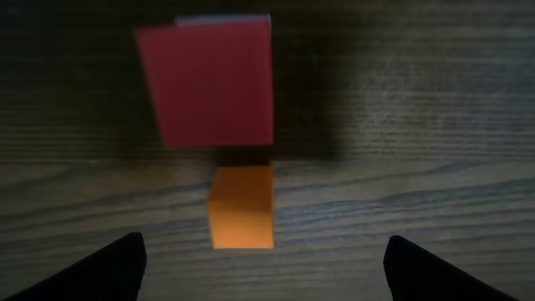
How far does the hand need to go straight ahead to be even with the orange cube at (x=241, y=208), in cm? 1.2
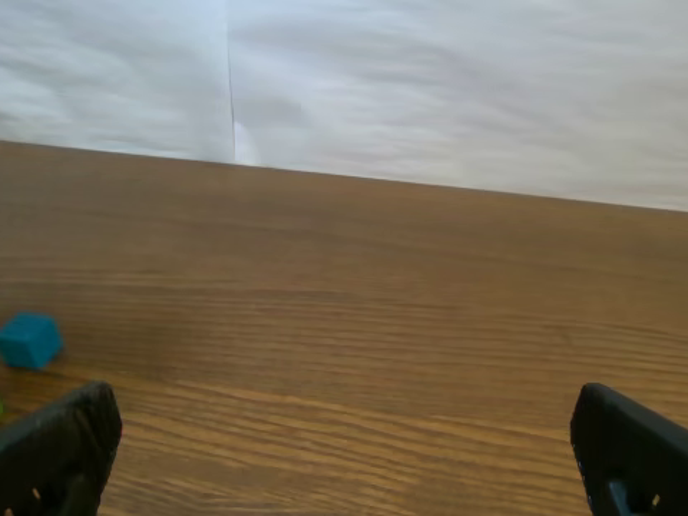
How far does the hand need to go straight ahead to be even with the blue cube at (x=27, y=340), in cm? 17.3
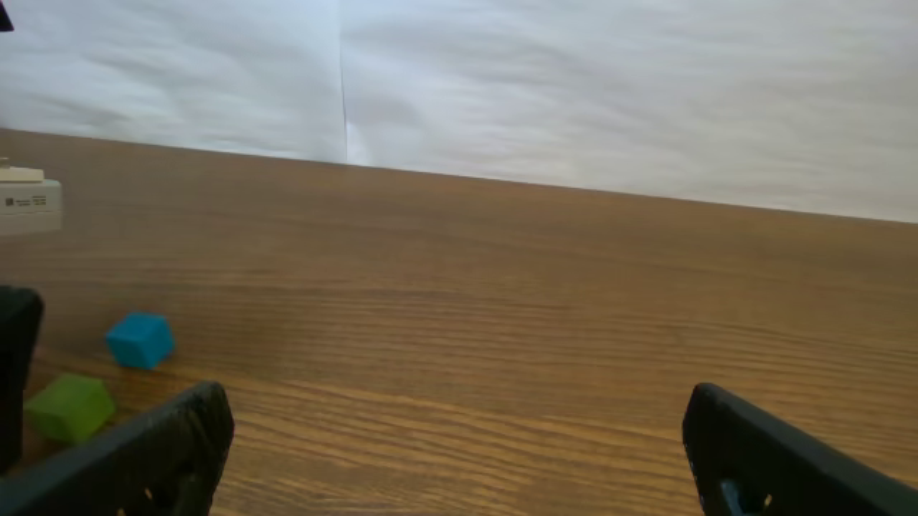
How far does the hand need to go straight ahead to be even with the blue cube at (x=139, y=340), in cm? 17.4
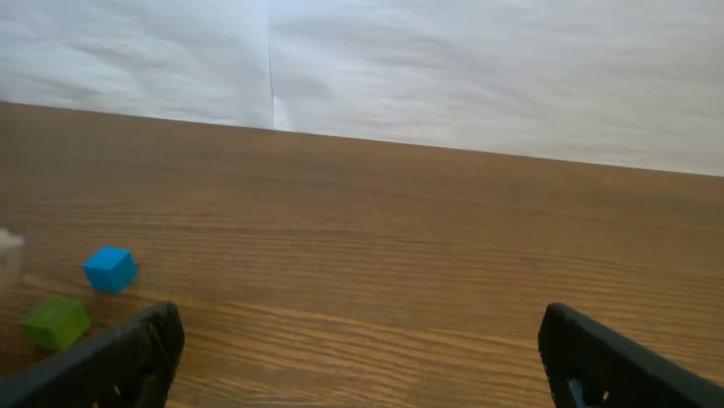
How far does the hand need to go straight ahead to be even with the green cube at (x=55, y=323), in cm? 11.2
